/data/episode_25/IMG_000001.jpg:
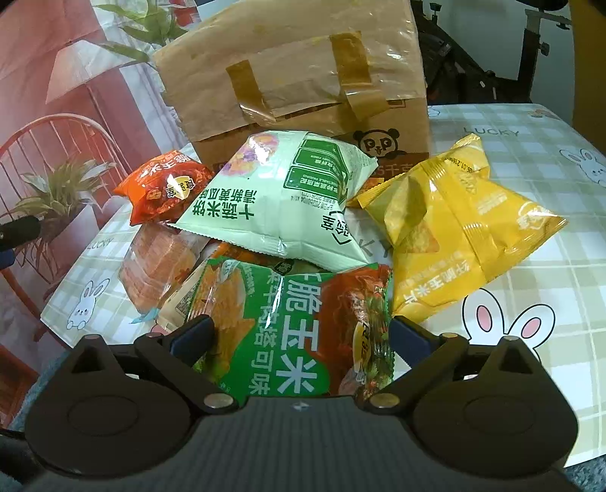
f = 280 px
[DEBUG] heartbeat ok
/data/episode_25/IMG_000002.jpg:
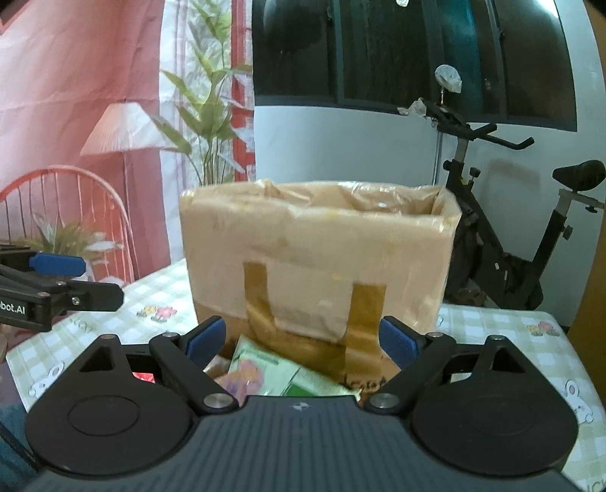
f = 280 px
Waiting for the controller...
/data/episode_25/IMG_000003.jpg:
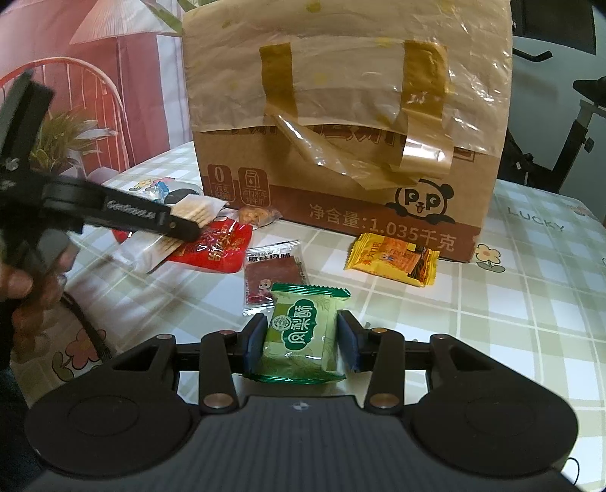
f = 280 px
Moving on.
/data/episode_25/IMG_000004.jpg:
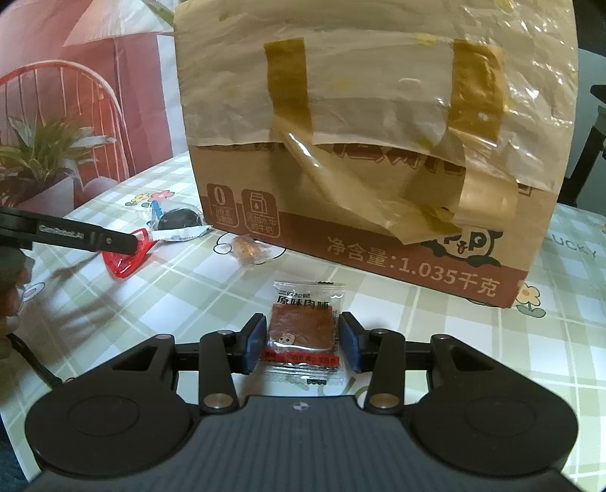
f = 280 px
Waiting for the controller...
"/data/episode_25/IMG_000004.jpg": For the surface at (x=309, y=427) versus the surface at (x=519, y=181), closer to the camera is the surface at (x=309, y=427).
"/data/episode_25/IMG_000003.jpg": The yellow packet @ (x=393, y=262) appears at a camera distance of 0.196 meters.
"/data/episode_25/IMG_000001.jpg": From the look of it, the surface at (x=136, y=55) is 0.523 meters from the camera.
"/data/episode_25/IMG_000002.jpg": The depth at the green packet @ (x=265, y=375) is 0.212 meters.
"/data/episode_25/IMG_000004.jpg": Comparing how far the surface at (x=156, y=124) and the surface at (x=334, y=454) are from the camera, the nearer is the surface at (x=334, y=454).
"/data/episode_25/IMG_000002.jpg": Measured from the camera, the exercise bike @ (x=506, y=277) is 0.951 meters away.
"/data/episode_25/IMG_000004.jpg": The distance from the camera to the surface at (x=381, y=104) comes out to 0.133 meters.
